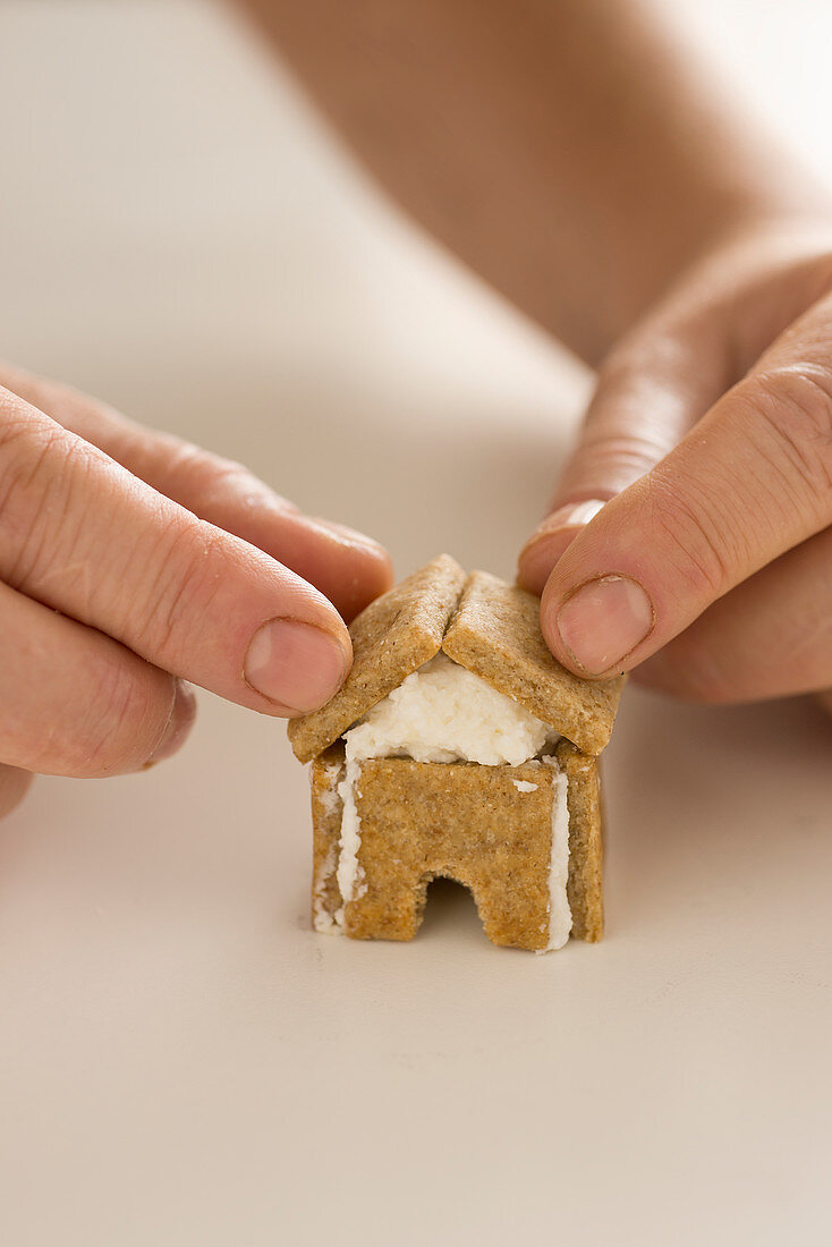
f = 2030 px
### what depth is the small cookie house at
Around 25.9cm.

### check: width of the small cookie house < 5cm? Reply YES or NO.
YES

